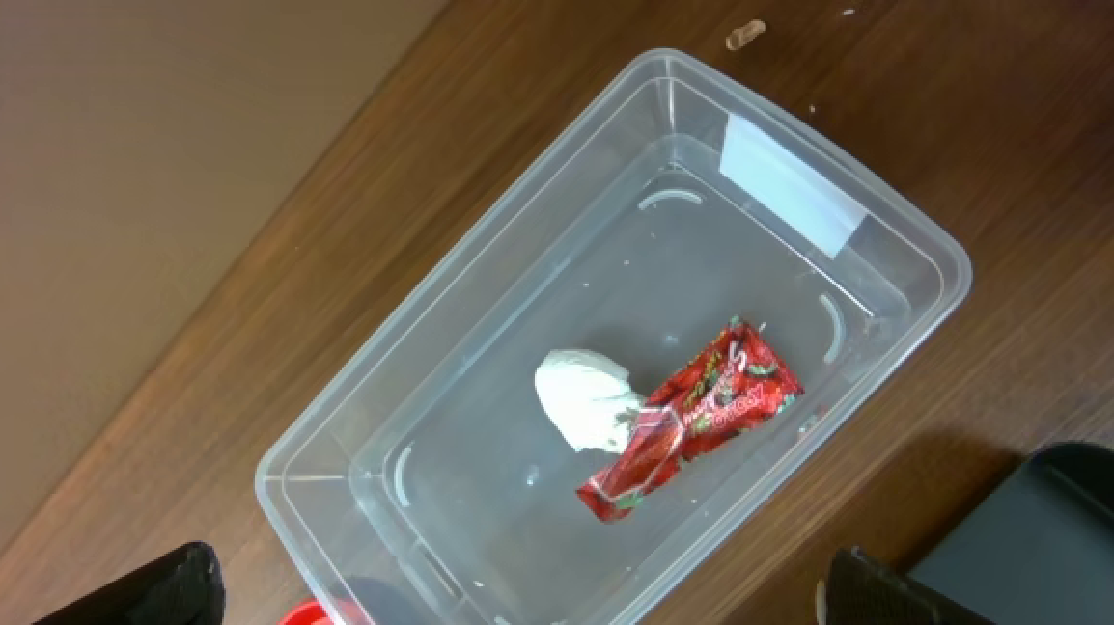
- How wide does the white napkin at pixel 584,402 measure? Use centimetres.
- 6.1 cm
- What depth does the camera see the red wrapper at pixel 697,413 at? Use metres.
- 0.358 m
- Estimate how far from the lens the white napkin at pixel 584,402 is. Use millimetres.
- 351 mm
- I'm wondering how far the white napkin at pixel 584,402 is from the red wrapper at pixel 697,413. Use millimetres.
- 66 mm
